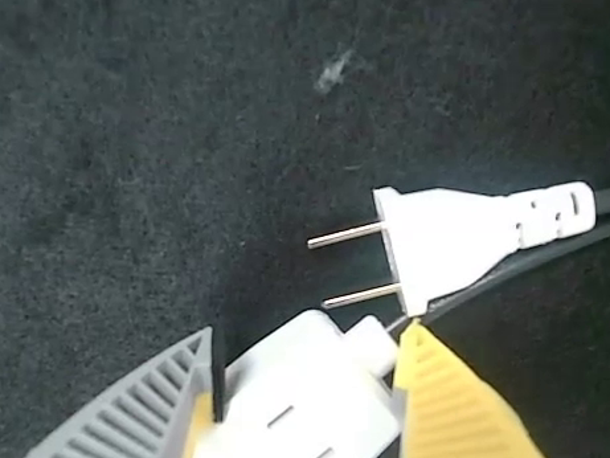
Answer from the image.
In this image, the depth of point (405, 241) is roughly 114 millimetres.
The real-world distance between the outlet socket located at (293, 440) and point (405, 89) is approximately 71 millimetres.
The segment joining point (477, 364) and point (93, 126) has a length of 95 millimetres.
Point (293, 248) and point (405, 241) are 24 millimetres apart.
